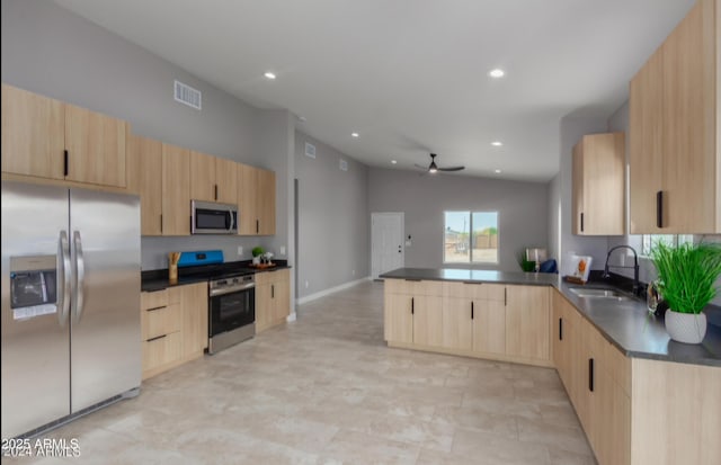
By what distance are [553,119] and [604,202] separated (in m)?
1.43

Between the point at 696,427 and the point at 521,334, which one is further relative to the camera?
the point at 521,334

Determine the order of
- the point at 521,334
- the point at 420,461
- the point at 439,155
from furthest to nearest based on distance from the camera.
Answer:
the point at 439,155 > the point at 521,334 > the point at 420,461

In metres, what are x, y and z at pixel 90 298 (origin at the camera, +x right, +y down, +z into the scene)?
(-2.08, 0.51, 3.12)

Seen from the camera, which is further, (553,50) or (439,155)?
(439,155)

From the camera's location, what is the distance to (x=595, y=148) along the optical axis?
400cm

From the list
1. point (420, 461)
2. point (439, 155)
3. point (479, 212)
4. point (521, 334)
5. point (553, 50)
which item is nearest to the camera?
point (420, 461)

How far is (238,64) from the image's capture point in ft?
15.1

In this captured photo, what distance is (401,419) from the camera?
3.12 meters

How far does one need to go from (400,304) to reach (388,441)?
6.88 feet

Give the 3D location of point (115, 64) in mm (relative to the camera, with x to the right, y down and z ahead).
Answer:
(-2513, -1721, 4160)

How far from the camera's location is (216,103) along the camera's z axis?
5.55 metres

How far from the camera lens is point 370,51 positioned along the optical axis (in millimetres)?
3785

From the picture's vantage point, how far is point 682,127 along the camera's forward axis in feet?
6.53

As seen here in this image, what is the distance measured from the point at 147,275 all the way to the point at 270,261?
6.53 feet

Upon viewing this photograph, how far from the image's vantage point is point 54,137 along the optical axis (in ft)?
10.2

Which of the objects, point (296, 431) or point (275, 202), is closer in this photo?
point (296, 431)

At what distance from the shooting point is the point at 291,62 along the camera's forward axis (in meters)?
4.35

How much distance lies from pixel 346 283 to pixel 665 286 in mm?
7976

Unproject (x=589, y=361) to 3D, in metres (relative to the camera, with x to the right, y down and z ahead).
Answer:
(1.50, 0.85, 2.65)

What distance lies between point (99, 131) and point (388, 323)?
3.49 metres

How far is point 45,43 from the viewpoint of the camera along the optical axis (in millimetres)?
3568

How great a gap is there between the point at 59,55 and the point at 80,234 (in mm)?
1847
